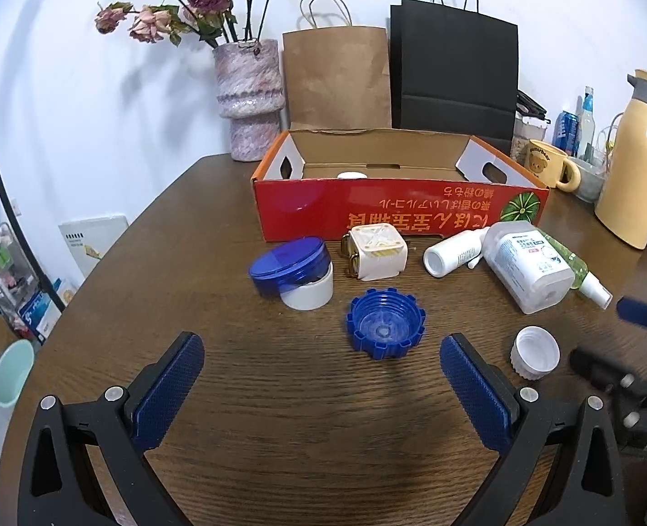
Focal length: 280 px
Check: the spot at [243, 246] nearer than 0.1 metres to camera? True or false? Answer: false
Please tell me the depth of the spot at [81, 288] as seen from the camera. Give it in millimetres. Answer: about 234 millimetres
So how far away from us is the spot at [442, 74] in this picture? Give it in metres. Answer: about 0.386 metres
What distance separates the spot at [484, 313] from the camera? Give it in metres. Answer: about 0.199 metres
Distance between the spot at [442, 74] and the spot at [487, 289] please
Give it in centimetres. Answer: about 40.1 centimetres
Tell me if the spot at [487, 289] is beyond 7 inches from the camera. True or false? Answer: true
